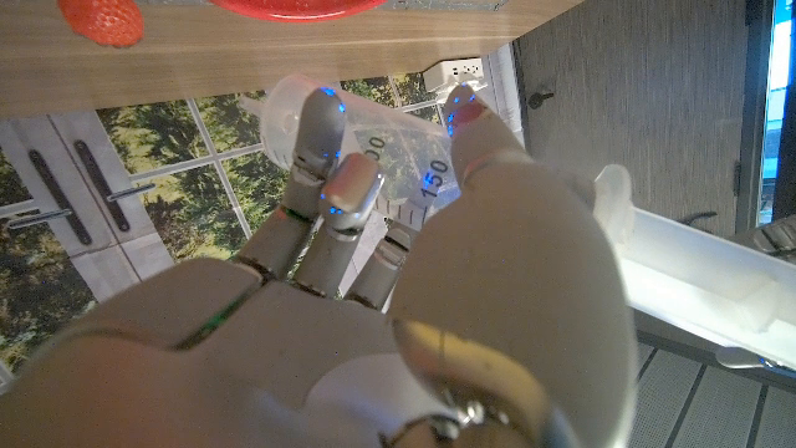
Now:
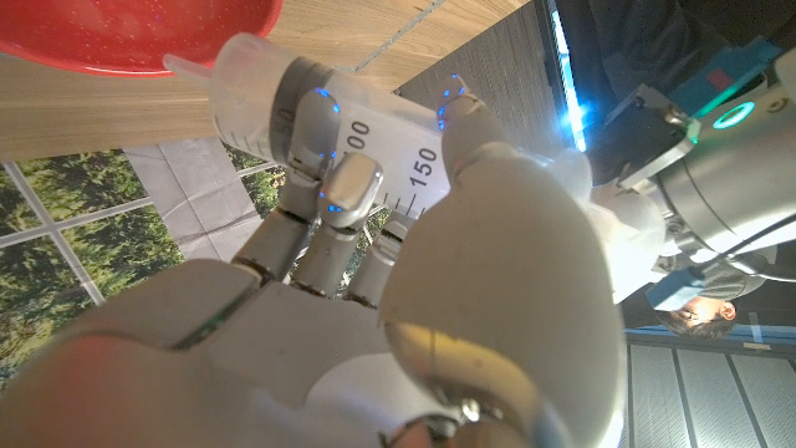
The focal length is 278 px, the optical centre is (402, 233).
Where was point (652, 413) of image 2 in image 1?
out of view
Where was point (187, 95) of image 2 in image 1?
[324, 39]
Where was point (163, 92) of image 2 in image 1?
[305, 36]
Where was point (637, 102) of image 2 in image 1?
out of view
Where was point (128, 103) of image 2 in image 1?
[276, 47]
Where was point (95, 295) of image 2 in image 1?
[241, 219]
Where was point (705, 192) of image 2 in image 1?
out of view
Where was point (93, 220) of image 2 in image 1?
[242, 155]
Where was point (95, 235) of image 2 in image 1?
[243, 168]
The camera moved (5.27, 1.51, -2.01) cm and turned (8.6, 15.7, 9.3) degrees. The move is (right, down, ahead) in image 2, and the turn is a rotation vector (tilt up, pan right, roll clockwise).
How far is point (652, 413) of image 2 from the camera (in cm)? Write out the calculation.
Match in image 1: out of view, so can't triangulate
Depth ≈ 133.2 cm
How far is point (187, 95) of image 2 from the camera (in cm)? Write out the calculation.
Match in image 1: (324, 39)
Lens distortion: small, but non-square pixels can throw off triangulation
Depth ≈ 37.8 cm
